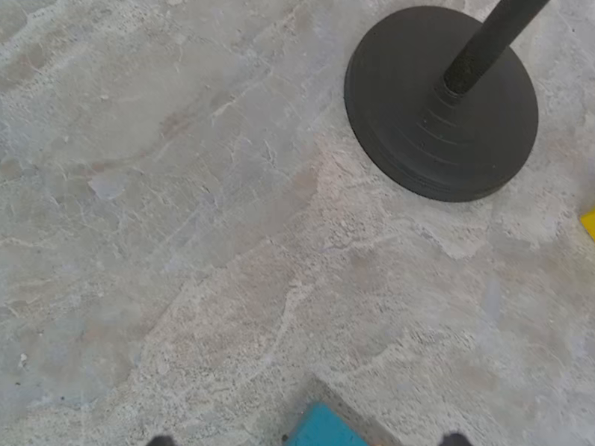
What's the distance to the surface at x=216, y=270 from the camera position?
9.3 inches
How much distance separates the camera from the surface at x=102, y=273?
9.0 inches
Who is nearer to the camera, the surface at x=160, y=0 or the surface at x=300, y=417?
the surface at x=300, y=417
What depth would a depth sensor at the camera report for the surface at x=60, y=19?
10.1 inches
